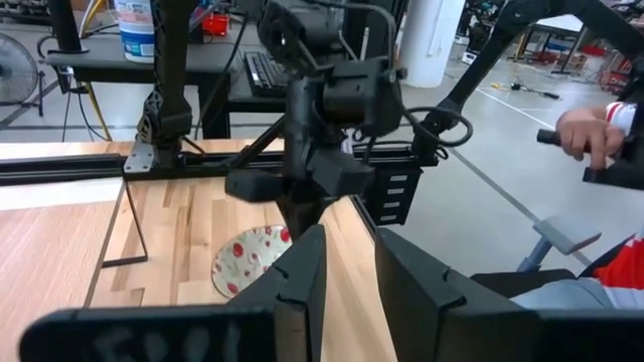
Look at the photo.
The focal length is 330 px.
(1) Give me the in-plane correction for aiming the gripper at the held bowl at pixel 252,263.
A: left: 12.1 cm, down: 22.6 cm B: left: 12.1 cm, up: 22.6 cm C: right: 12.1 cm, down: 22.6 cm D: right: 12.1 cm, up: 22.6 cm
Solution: A
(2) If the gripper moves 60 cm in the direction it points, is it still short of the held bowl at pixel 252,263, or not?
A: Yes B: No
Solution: B
